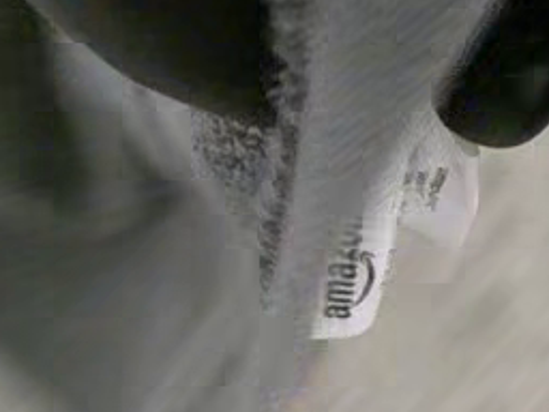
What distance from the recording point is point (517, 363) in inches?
20.34

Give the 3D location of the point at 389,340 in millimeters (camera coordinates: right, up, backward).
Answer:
(75, -87, -544)

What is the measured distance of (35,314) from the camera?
24.23 inches

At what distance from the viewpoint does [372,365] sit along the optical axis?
54.2cm

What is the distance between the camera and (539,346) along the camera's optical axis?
51.6 centimetres

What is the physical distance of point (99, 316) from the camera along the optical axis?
1.973ft

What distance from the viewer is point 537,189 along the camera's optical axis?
54.2 cm

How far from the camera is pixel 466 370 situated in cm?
52.5

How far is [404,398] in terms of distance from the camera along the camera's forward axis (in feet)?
1.742

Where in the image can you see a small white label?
[365, 267]

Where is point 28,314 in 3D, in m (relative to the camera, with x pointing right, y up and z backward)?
(-0.169, -0.076, -0.617)
